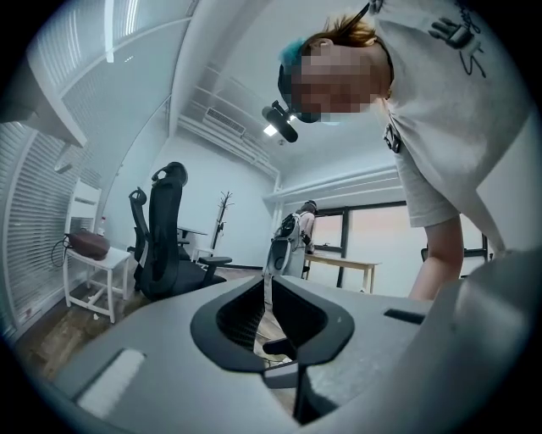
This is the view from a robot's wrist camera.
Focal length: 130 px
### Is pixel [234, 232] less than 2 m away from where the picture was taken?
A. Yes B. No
B

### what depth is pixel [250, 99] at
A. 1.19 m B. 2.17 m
B

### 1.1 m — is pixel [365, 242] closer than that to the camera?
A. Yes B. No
B

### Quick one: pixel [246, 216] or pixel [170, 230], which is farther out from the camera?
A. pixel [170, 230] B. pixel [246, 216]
B

